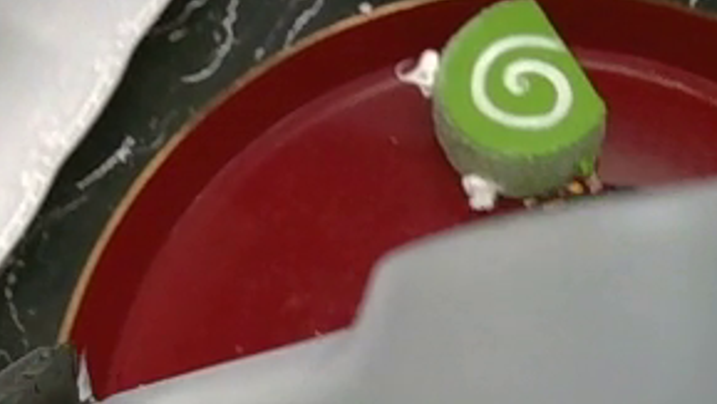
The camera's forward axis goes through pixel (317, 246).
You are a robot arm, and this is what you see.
With the camera at the origin and axes x right, y down, z forward, what are the coordinates of the green roll in centimetres?
6.4, -4.7, 34.8

